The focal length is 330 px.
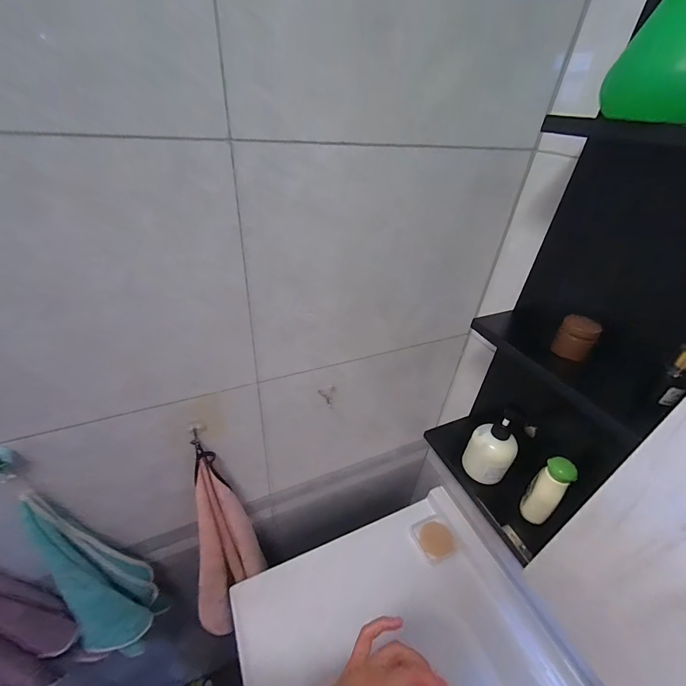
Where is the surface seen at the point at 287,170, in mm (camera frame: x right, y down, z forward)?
(-56, -174, 335)

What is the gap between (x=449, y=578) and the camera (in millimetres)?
668

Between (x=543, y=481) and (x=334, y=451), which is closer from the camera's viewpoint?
(x=543, y=481)

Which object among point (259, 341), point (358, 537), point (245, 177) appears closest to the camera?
point (245, 177)

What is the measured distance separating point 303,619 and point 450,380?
54.7 cm

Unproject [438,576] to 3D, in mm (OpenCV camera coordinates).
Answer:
(195, 475, 675)

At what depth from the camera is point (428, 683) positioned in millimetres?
283

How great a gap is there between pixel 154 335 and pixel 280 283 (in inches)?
6.25

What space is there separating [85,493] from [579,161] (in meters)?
0.771

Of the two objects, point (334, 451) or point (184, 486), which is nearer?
point (184, 486)

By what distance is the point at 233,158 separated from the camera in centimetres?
31.5

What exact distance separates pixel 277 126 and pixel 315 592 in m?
0.790

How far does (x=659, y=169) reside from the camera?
0.329 metres

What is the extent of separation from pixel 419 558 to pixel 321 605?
21.8cm

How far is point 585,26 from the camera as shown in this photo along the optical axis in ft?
1.235

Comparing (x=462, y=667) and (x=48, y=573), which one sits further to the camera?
(x=462, y=667)

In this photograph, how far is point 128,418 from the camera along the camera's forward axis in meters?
0.425

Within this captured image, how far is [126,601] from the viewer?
574 mm

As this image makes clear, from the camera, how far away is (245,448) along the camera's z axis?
1.908 ft

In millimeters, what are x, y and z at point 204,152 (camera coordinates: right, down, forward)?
(-128, -176, 306)

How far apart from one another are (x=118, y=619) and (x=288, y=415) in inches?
18.15

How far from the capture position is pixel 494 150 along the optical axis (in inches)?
16.83

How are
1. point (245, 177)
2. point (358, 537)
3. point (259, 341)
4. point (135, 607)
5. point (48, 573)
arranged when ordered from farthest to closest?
1. point (358, 537)
2. point (135, 607)
3. point (48, 573)
4. point (259, 341)
5. point (245, 177)
